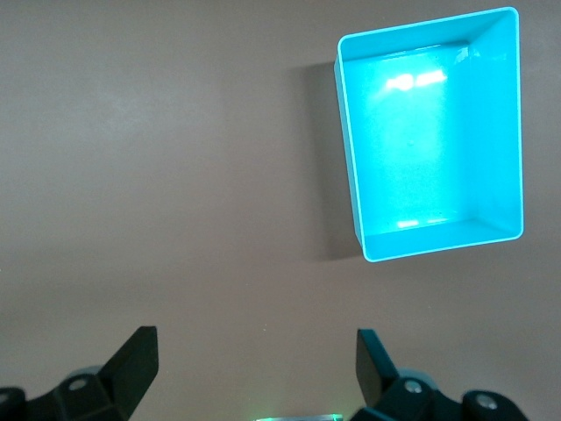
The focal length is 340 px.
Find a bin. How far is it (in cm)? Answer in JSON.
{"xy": [439, 234], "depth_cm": 56.2}
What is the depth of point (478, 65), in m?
0.541
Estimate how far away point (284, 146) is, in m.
0.581
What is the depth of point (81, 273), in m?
0.620
